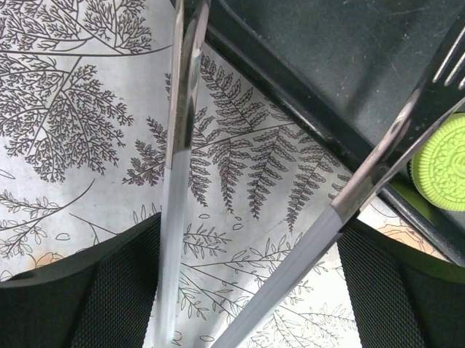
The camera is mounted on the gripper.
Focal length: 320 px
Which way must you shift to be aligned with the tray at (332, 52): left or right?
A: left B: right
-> B
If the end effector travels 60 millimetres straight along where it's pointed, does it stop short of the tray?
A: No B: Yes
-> A
